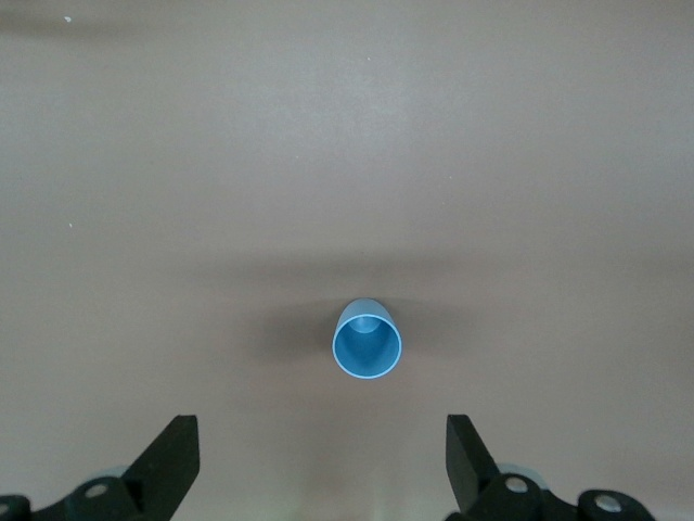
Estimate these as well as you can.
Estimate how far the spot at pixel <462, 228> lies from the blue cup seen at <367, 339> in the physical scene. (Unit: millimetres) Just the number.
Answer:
194
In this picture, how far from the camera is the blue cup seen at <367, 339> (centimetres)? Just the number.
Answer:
57.2
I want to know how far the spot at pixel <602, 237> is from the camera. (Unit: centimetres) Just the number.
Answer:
55.0
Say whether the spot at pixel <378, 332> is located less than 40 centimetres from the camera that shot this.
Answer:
No
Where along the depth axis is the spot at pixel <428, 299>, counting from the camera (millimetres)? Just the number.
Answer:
569
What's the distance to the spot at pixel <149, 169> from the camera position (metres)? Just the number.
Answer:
0.525
